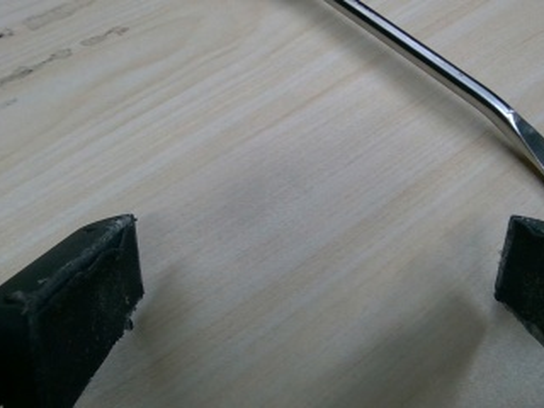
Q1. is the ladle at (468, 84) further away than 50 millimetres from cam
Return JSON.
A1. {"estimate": true}

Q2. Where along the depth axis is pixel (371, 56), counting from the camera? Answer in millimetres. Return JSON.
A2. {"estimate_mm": 140}

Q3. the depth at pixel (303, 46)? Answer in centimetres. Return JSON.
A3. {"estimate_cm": 14.4}

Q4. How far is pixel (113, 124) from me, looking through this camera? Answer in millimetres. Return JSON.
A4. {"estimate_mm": 131}

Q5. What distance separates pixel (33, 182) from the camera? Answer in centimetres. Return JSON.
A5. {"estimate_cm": 12.3}

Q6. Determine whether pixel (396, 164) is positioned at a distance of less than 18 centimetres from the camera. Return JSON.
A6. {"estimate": true}

